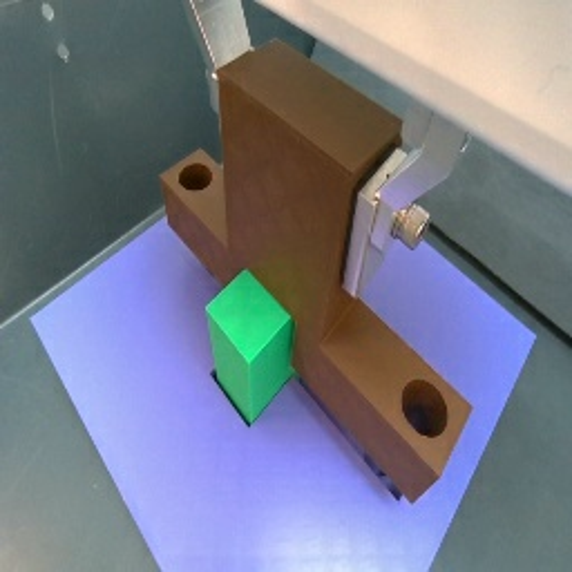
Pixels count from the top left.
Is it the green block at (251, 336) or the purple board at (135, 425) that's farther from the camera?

purple board

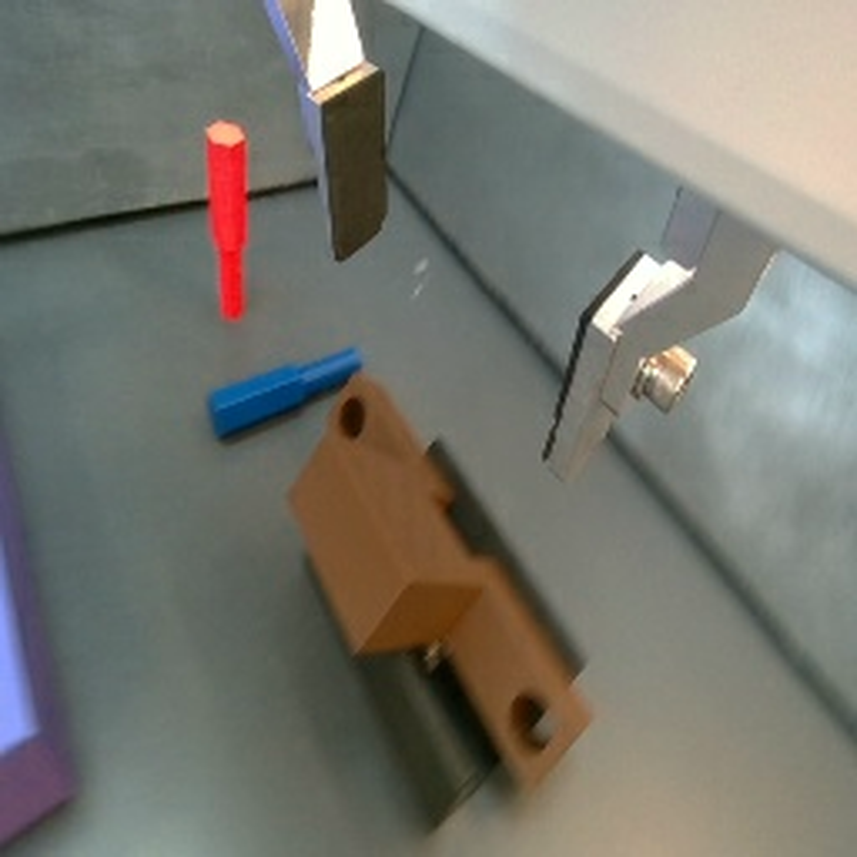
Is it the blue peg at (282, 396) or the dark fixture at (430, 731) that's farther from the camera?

blue peg

